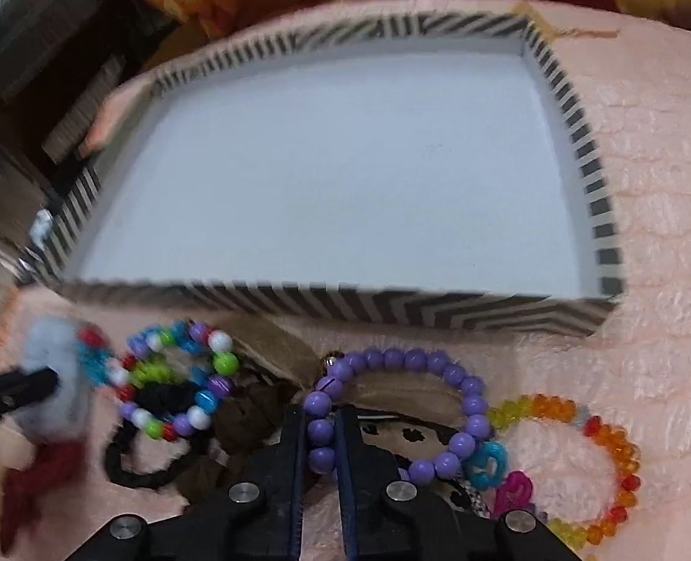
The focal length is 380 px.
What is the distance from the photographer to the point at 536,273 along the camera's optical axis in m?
0.159

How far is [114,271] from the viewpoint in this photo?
23.1 centimetres

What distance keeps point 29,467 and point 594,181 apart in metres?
0.343

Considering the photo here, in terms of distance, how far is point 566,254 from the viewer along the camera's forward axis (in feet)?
0.521

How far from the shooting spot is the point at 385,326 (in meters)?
0.166

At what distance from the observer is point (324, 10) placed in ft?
0.932

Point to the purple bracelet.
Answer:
(406, 412)

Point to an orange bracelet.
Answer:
(587, 468)

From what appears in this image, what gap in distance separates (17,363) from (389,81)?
0.365 meters

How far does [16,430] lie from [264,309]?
232 mm

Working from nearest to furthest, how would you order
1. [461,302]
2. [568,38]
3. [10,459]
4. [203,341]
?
[461,302] < [203,341] < [10,459] < [568,38]

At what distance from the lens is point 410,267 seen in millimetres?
176

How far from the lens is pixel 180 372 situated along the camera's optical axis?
0.173 m

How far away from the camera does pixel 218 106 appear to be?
293mm

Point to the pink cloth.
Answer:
[681, 250]

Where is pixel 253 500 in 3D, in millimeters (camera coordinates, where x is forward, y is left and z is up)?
(66, 18, -44)

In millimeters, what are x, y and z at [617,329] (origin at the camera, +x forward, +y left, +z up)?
(139, -122, -18)

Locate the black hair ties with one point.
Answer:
[145, 463]

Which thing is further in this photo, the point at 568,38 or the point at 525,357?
the point at 568,38

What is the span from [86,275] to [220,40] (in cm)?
27.7

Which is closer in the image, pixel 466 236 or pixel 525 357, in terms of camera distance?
pixel 525 357

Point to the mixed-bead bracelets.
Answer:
(177,382)
